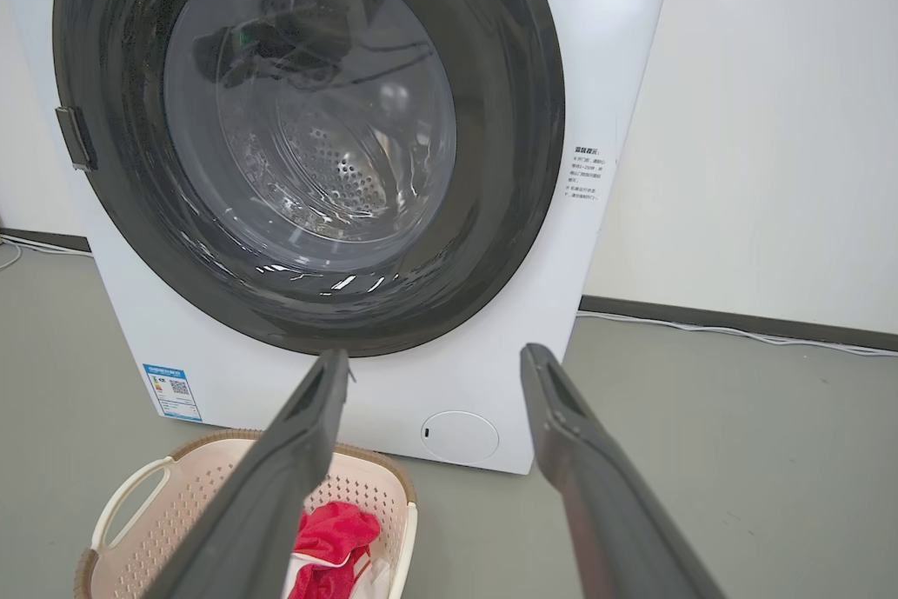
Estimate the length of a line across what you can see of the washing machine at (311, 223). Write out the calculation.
True span ≈ 61.9 cm
Edge pixels: (83, 223), (601, 223)
Span in the image = 601 − 83 = 518 px
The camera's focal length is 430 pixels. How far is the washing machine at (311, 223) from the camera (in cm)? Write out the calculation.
Depth = focal length × true span ÷ span in the image = 430 × 61.9 ÷ 518 = 51.4 cm
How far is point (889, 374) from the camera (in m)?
0.98
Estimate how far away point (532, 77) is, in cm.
37.4
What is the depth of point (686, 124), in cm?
93.7
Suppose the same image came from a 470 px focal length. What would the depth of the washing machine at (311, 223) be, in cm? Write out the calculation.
Depth = focal length × true span ÷ span in the image = 470 × 61.9 ÷ 518 = 56.2 cm
